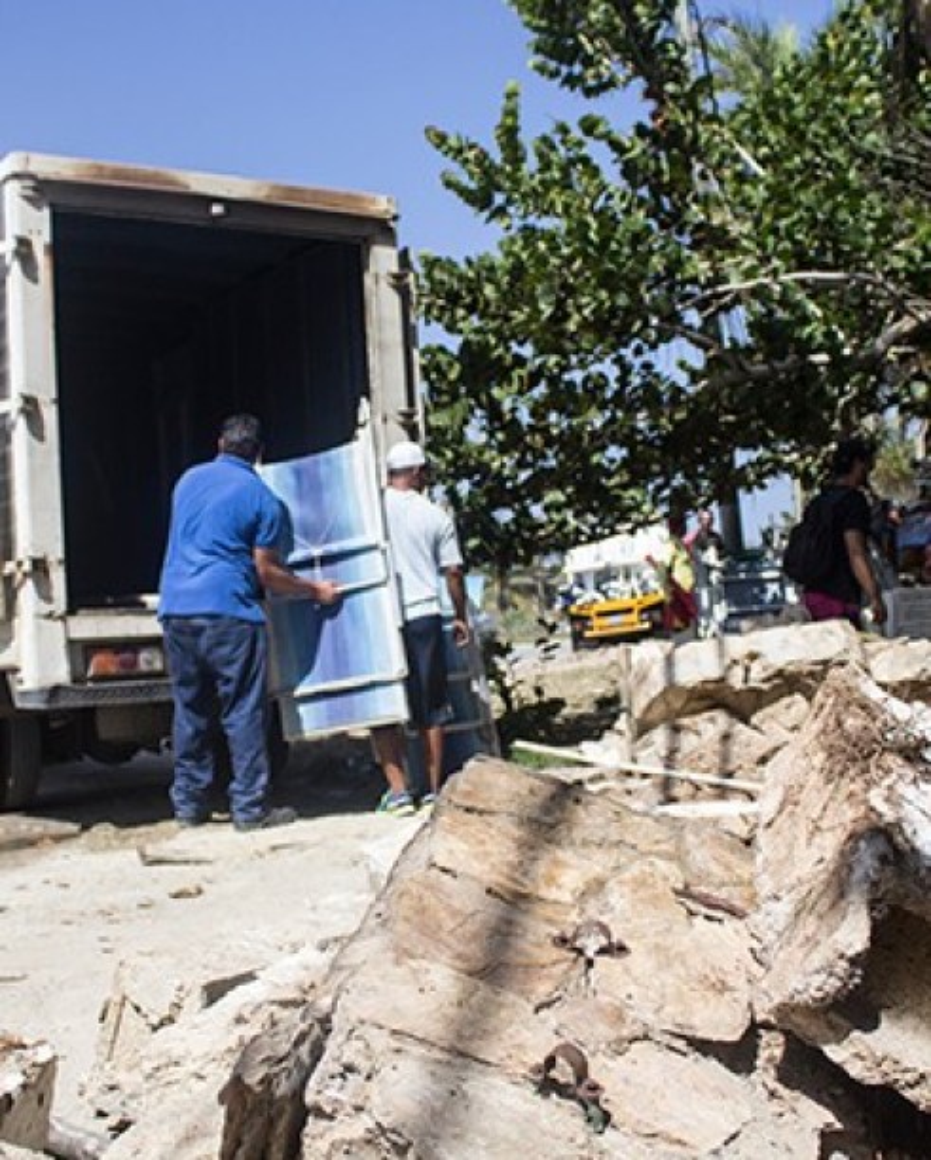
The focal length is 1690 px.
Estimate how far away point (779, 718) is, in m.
6.996
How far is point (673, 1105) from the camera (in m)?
3.010
